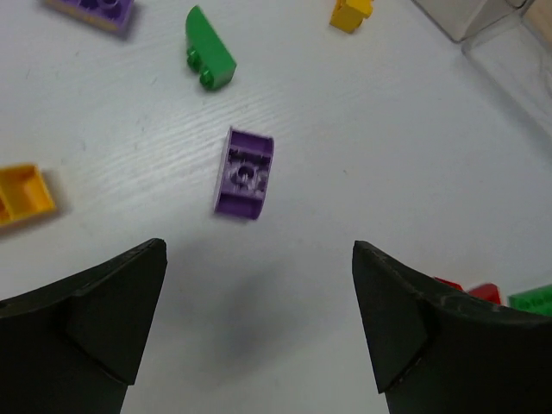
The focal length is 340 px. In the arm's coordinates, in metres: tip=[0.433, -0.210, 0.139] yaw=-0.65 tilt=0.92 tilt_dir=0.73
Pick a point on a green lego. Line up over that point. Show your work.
Green lego: at (210, 59)
Going straight down, the gripper lands at: (226, 233)
Gap right in the picture ~ -0.017 m
Gap up in the picture ~ 0.123 m
Picture right, in the arm's axes = (cos(yaw), sin(yaw)) = (cos(-0.65), sin(-0.65)) = (0.796, -0.605)
Picture up, in the arm's axes = (-sin(yaw), cos(yaw)) = (0.605, 0.796)
Move = gap right * picture right + gap up * picture up = -0.017 * (0.796, -0.605) + 0.123 * (0.605, 0.796) = (0.061, 0.108) m
New position = tip + move = (0.433, -0.210) + (0.061, 0.108) = (0.494, -0.102) m
Length of the move = sqrt(0.061**2 + 0.108**2) = 0.124 m
Already lined up (within 0.02 m)? 0.124 >= 0.02, so no
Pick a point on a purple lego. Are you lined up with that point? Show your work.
Purple lego: at (247, 157)
Going straight down, the gripper lands at: (226, 233)
Gap right in the picture ~ 0.010 m
Gap up in the picture ~ 0.055 m
Picture right, in the arm's axes = (cos(yaw), sin(yaw)) = (cos(-0.65), sin(-0.65)) = (0.796, -0.605)
Picture up, in the arm's axes = (-sin(yaw), cos(yaw)) = (0.605, 0.796)
Move = gap right * picture right + gap up * picture up = 0.010 * (0.796, -0.605) + 0.055 * (0.605, 0.796) = (0.041, 0.038) m
New position = tip + move = (0.433, -0.210) + (0.041, 0.038) = (0.474, -0.172) m
Length of the move = sqrt(0.041**2 + 0.038**2) = 0.056 m
Lined up (within 0.02 m)? 0.056 >= 0.02, so no
